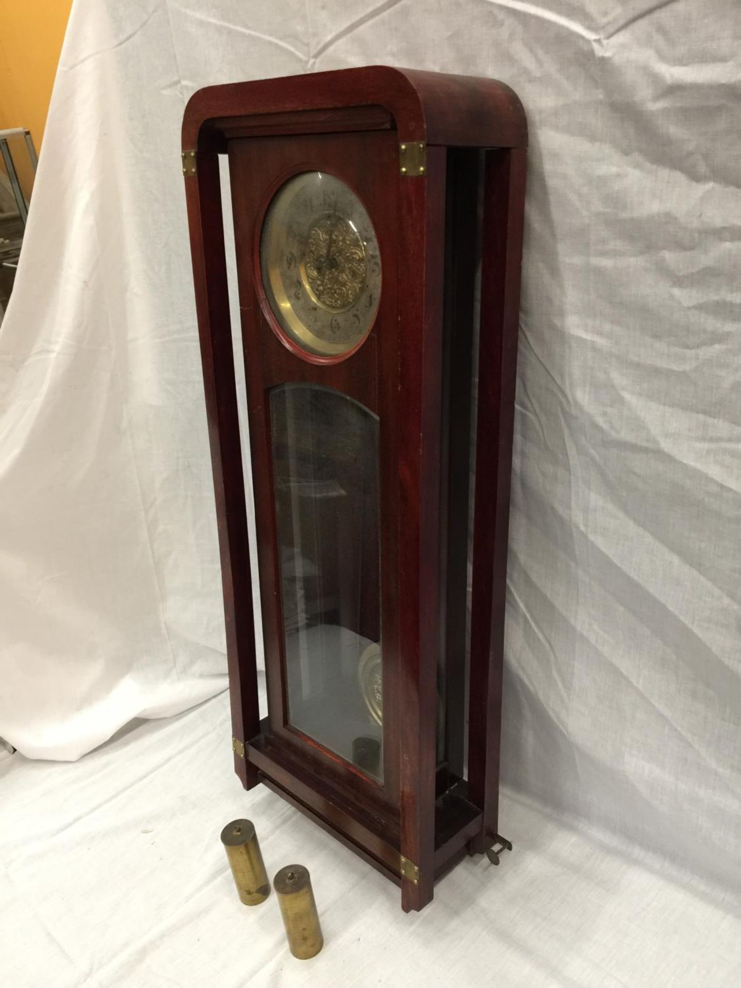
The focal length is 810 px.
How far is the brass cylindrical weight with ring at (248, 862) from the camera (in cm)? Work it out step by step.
Edges: (234, 820), (258, 905)
Actual size ≈ 11.3 cm
Size in pixels = √((258 - 234)² + (905 - 820)²) = 88 px
Distance = focal length · actual size / size in pixels = 810 · 11.3 / 88 = 104.0 cm
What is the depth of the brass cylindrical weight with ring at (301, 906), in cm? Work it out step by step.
Edges: (287, 865), (311, 958)
Actual size ≈ 11.3 cm
Size in pixels = √((311 - 287)² + (958 - 865)²) = 96 px
Distance = focal length · actual size / size in pixels = 810 · 11.3 / 96 = 95.3 cm
